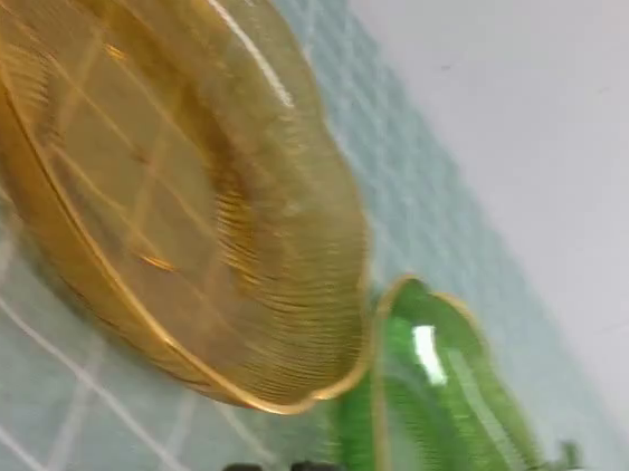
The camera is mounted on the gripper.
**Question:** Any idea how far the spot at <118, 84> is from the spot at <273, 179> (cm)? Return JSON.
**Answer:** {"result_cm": 9.5}

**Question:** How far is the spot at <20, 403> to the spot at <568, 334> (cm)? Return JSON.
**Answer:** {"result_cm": 85.3}

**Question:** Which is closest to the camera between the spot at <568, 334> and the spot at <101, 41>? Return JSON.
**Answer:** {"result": "spot at <101, 41>"}

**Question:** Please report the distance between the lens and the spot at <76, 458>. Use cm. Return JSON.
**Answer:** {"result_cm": 29.3}

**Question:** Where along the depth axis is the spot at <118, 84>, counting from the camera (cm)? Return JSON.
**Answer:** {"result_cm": 40.8}

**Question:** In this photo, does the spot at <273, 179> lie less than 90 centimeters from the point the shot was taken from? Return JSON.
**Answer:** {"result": true}

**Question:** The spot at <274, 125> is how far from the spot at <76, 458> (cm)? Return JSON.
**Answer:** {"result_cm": 22.7}

